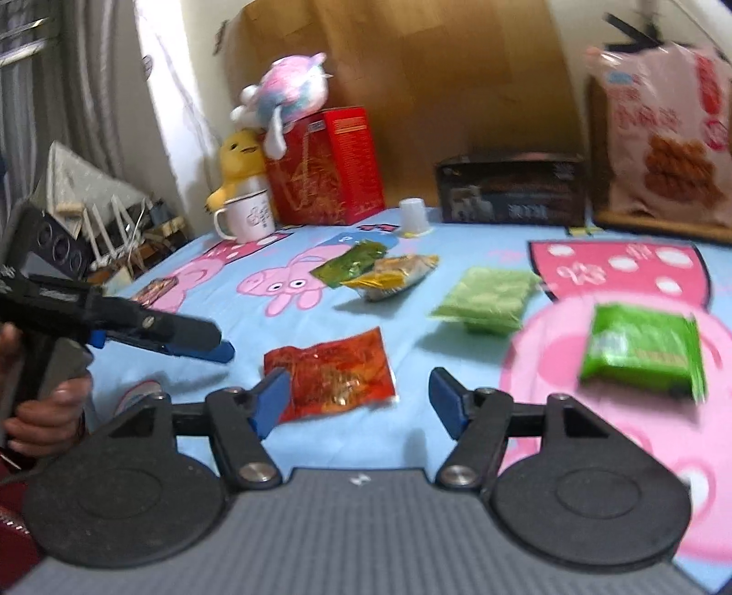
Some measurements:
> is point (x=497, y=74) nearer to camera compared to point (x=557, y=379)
Nope
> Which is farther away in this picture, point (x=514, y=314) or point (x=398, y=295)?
Point (x=398, y=295)
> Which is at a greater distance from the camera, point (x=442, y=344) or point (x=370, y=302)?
Point (x=370, y=302)
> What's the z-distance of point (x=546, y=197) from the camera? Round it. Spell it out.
Fourteen inches
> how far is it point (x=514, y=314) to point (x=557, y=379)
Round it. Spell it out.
Two inches
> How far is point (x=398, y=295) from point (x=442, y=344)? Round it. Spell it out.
Three inches
